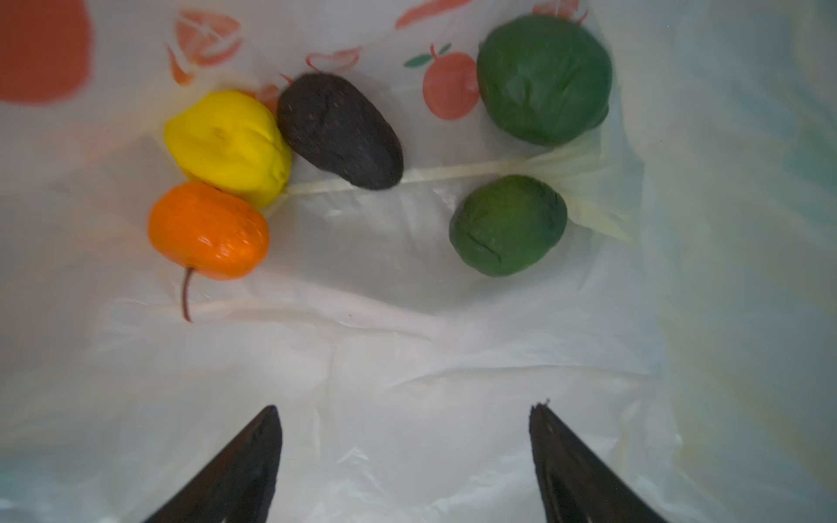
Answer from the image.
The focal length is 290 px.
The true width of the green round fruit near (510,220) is 7.4 centimetres.
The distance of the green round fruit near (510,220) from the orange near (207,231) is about 17.9 centimetres.
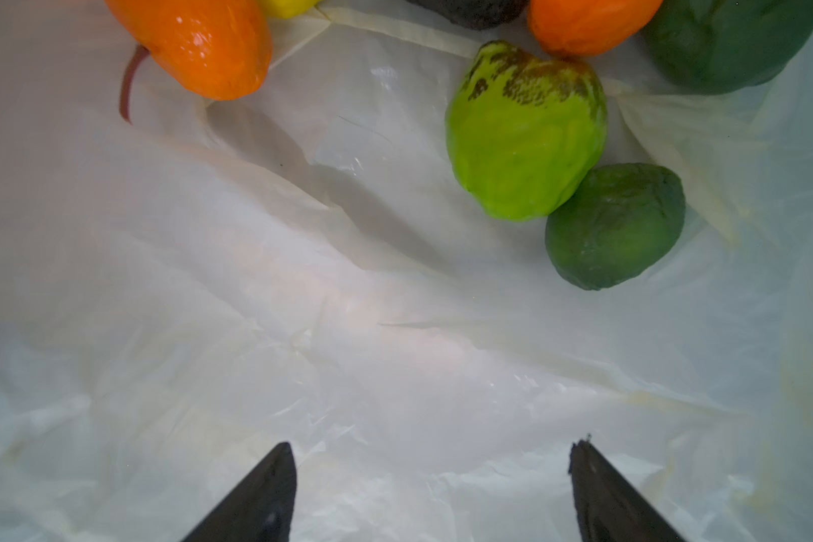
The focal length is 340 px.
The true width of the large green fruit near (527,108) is 7.1 centimetres.
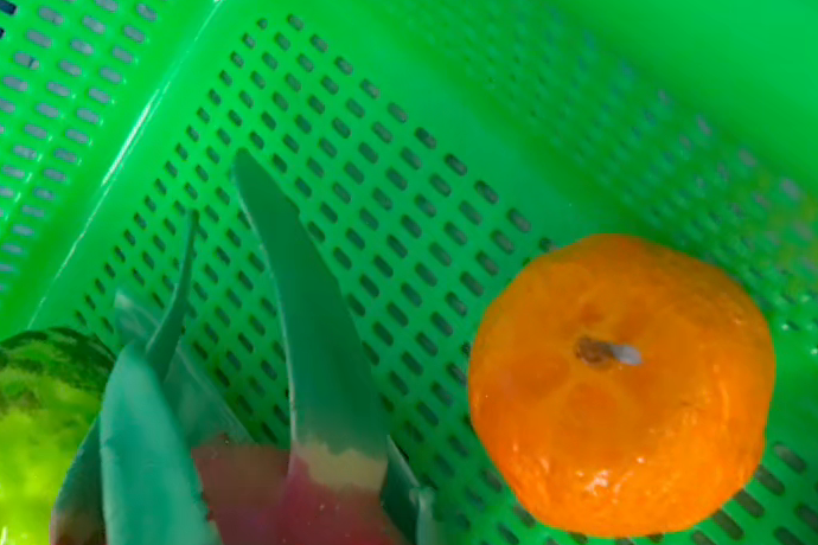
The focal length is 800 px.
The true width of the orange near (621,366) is 5.8 centimetres.
